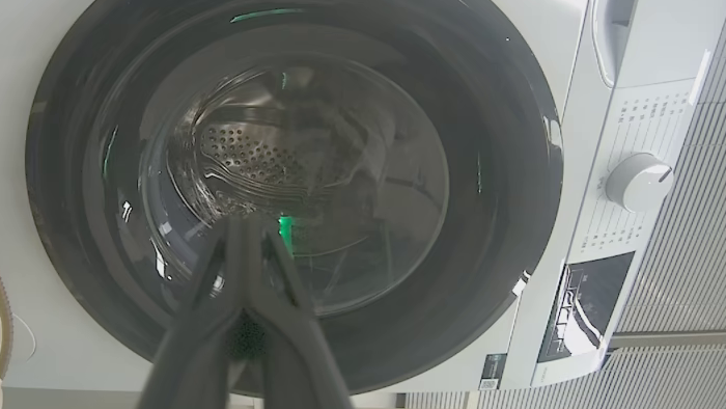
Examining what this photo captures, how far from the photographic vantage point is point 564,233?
1.843 ft

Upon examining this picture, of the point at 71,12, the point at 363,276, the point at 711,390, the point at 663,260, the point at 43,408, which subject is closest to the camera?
the point at 71,12

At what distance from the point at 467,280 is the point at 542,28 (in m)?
0.239

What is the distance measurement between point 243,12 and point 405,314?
34.1 cm

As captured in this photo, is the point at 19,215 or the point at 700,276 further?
the point at 700,276

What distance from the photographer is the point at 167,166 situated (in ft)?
1.636

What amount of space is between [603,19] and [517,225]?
18.5 centimetres

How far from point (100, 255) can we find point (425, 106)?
33.9cm

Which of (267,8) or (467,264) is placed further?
(467,264)

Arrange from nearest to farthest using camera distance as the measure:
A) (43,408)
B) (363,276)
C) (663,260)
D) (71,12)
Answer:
(71,12)
(363,276)
(43,408)
(663,260)

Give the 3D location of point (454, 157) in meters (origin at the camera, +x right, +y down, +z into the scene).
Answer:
(0.081, -0.042, 0.482)

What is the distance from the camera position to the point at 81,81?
1.243ft

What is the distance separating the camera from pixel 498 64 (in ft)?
1.368

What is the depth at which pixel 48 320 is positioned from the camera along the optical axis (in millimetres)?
556

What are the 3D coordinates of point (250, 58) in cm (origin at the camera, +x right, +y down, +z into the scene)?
(-9.6, -12.6, 43.0)

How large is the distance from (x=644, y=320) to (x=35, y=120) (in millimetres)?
2118

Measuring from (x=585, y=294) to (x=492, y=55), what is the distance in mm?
327

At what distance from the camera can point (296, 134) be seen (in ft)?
1.679

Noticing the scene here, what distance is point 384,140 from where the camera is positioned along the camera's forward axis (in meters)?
0.506

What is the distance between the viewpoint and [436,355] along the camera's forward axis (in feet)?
1.854

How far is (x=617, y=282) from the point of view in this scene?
61.9 cm

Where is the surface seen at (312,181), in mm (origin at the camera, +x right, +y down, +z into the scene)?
(-52, -24, 540)

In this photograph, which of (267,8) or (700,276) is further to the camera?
(700,276)
